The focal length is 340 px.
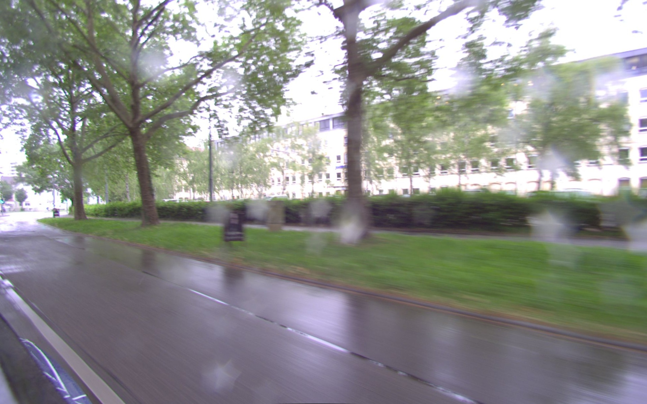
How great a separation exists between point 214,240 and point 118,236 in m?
7.59

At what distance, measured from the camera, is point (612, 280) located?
5.78 meters

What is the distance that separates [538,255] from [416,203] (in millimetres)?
6833

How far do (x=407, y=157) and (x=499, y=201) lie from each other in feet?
63.6

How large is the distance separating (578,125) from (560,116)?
7.16 ft

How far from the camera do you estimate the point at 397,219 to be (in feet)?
47.7

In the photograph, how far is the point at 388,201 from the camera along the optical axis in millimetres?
15049

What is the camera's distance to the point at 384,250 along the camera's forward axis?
9.14m

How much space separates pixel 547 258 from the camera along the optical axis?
7.04 meters

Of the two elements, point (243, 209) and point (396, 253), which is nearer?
point (396, 253)

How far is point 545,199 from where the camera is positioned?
1152 cm

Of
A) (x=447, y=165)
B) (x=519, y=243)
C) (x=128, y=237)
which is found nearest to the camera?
(x=519, y=243)

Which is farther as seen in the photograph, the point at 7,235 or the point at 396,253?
the point at 7,235

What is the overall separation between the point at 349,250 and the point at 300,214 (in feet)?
31.9

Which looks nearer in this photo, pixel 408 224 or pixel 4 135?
pixel 408 224

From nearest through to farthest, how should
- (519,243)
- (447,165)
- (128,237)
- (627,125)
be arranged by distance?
(519,243) → (128,237) → (627,125) → (447,165)

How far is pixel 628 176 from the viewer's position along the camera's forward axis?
43.1 m

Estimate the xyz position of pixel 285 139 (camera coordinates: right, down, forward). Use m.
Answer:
(-4.59, -8.21, 46.21)

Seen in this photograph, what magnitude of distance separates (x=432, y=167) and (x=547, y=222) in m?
20.7

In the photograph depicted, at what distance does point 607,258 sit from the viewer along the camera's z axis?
6.82 meters

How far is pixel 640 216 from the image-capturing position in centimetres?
981

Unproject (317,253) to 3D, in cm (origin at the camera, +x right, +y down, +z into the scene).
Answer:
(-1, 139, 912)

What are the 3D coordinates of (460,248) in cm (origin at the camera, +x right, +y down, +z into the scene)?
(361, 119, 856)
